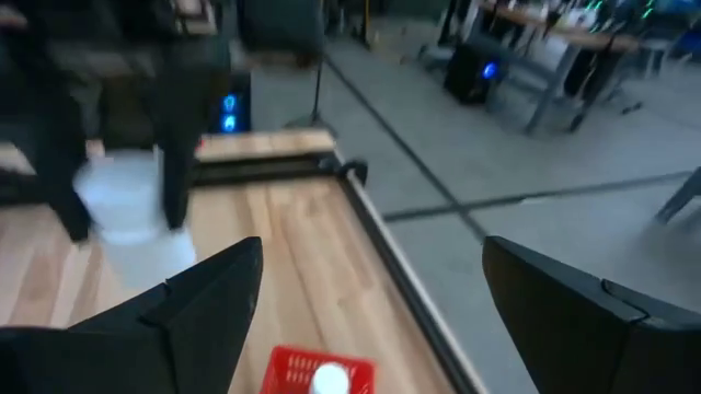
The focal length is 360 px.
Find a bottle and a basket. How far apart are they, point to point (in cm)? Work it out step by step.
Bottle: pixel (324, 373), depth ≈ 35.8 cm
Basket: pixel (292, 364), depth ≈ 39.3 cm
Gap in the image plane ≈ 3.8 cm
Depth gap = 39.3 - 35.8 = 3.5 cm
Total distance = √(gap in the image plane² + depth gap²) = √(3.8² + 3.5²) = 5.2 cm
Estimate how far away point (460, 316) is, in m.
1.540
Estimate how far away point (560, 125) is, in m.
3.434
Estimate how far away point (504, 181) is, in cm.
248.4
